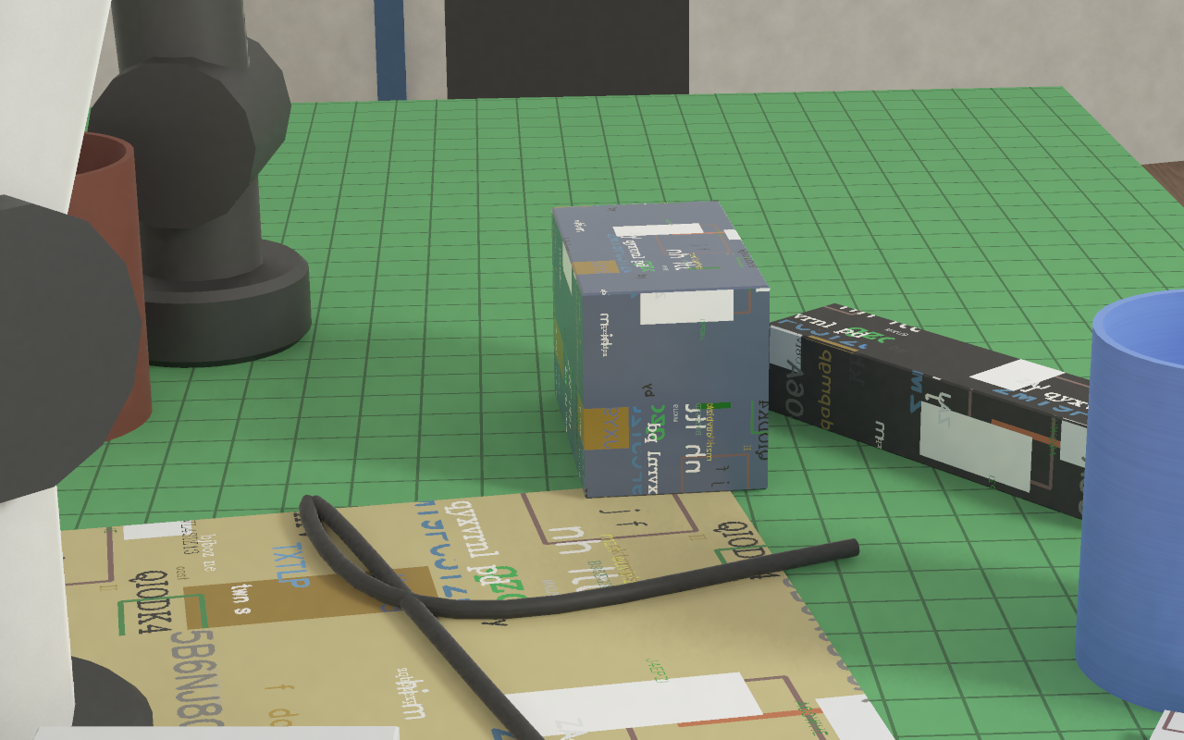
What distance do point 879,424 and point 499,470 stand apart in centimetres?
15.2

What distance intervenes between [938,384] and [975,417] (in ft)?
0.069

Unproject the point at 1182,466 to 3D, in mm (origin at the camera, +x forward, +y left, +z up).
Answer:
(775, -179, -29)

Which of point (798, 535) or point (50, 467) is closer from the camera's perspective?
point (50, 467)

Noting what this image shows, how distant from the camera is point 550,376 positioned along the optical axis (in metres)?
1.114

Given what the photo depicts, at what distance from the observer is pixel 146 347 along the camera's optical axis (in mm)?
1065

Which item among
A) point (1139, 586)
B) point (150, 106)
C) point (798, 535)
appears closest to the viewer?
point (1139, 586)

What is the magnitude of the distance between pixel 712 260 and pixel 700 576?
14.9 centimetres

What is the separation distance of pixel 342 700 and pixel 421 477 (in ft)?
0.647

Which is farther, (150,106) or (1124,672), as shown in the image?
(150,106)

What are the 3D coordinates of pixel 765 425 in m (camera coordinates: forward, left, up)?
(0.973, -0.066, -0.021)

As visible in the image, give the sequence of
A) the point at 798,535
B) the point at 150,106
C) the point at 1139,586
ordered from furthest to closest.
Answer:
the point at 150,106
the point at 798,535
the point at 1139,586

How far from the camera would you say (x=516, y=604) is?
87.0 cm

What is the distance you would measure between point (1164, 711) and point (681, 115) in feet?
2.769

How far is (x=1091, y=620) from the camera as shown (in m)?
0.820

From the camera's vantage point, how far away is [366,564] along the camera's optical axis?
909 millimetres

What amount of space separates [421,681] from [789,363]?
0.283m

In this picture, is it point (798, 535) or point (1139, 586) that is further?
point (798, 535)

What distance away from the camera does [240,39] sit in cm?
112.0

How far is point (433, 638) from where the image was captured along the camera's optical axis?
2.782ft

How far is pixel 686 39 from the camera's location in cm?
269.4

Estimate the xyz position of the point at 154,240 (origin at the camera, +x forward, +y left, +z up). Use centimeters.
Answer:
(113.4, 19.4, 5.7)

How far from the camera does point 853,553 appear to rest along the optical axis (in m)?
0.916
